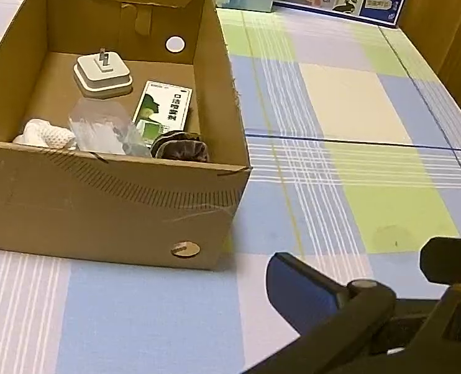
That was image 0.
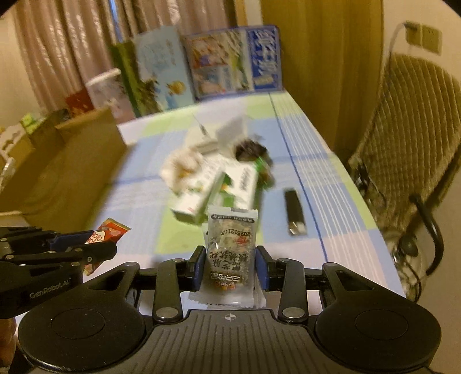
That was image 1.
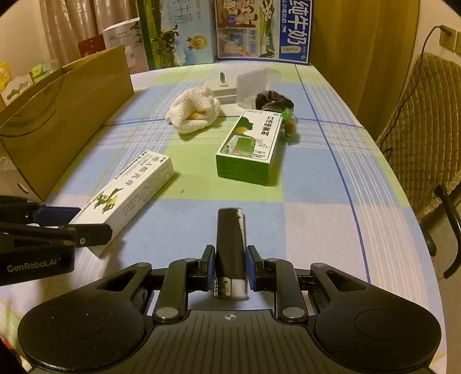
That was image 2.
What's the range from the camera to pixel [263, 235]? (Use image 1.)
283 mm
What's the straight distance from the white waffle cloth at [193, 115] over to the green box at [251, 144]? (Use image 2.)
119 mm
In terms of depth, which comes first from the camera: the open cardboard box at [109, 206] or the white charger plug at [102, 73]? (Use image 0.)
the open cardboard box
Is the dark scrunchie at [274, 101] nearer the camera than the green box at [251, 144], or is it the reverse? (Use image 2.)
the green box
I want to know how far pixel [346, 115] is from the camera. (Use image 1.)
792 mm
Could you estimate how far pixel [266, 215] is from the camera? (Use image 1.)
304 mm
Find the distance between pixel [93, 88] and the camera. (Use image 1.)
534 mm
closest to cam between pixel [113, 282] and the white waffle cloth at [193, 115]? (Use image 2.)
pixel [113, 282]
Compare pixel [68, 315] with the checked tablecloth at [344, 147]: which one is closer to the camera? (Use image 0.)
pixel [68, 315]
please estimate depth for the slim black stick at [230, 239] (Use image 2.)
154 mm
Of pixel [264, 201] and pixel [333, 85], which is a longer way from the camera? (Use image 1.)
pixel [333, 85]
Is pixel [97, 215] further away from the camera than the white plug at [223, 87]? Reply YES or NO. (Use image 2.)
NO
